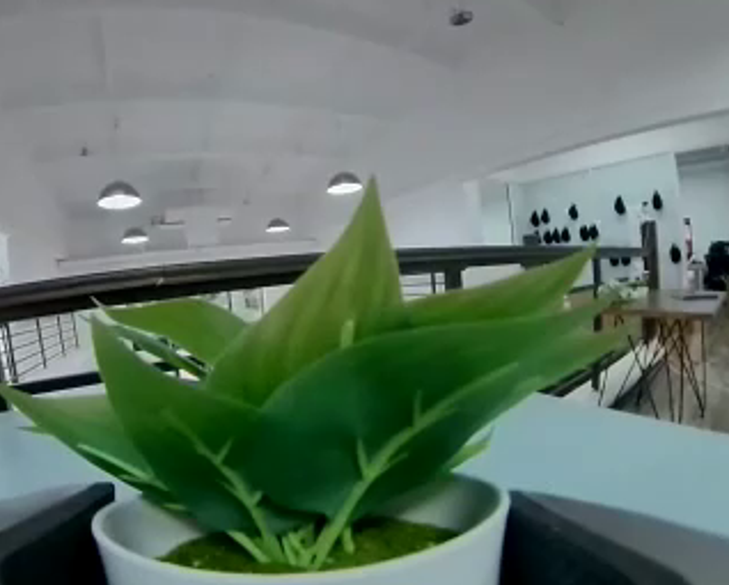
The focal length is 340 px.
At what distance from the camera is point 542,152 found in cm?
359.9

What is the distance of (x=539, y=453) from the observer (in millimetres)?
322

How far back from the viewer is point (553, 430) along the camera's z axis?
36.8 centimetres

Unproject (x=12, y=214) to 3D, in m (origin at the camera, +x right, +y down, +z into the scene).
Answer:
(-4.530, -1.177, 3.111)

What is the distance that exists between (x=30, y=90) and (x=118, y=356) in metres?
4.785

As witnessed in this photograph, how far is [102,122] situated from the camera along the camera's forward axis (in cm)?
335.3

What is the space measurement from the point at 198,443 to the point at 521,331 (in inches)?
3.05

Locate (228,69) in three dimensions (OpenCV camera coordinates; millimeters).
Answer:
(-1450, -2582, 3414)

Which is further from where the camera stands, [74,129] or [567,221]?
[567,221]

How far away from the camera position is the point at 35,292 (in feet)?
1.764

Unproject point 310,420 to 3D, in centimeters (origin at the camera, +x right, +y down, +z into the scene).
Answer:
(-1.1, 2.7, 7.0)

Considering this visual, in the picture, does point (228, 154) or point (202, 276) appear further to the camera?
point (228, 154)

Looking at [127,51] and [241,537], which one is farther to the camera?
[127,51]

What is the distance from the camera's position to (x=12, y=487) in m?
0.219

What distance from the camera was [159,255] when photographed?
234.05 inches

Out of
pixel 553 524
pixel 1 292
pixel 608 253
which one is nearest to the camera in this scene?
pixel 553 524

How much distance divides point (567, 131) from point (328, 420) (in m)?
4.242

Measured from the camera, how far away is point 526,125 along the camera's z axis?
366.9cm

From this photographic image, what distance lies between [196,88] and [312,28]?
5.093 feet

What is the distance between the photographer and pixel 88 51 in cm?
239.2

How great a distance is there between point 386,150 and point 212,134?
2694mm

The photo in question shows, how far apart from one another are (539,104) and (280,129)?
344.5cm

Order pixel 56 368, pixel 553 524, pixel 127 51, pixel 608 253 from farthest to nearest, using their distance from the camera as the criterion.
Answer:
1. pixel 56 368
2. pixel 127 51
3. pixel 608 253
4. pixel 553 524
